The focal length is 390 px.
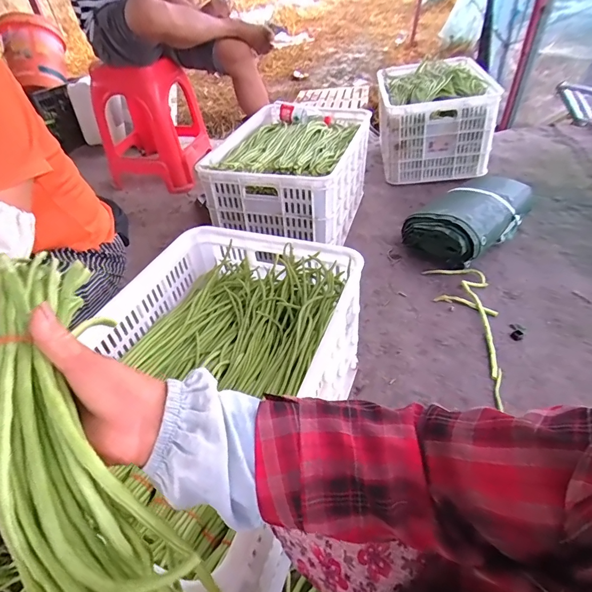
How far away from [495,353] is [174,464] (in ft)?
2.89

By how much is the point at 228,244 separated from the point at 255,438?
0.64 m

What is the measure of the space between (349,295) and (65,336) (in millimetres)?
565

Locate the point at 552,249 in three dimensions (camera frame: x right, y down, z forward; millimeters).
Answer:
(825, -149, 1243)

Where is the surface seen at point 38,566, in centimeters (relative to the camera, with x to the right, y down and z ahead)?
(-17.0, 17.8, 25.5)

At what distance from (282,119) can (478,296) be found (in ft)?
3.04

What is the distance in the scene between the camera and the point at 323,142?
1236mm

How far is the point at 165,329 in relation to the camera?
795 millimetres

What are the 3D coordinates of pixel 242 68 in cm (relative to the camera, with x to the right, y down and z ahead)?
(-19.8, -84.1, 142.5)

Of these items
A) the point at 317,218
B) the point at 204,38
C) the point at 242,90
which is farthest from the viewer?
the point at 242,90

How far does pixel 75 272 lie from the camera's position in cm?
33.6

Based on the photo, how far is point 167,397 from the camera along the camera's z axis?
0.943 ft

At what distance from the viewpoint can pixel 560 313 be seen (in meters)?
1.05

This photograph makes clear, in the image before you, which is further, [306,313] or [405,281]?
[405,281]

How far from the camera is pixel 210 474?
0.27 meters

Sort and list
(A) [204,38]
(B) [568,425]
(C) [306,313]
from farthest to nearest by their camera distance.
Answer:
(A) [204,38] → (C) [306,313] → (B) [568,425]

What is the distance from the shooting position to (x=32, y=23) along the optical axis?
5.954 feet

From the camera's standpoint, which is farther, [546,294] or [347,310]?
[546,294]

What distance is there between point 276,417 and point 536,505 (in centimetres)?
17.1

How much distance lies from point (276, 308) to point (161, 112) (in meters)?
1.11

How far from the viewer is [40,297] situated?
306 mm

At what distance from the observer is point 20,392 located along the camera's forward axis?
267 mm
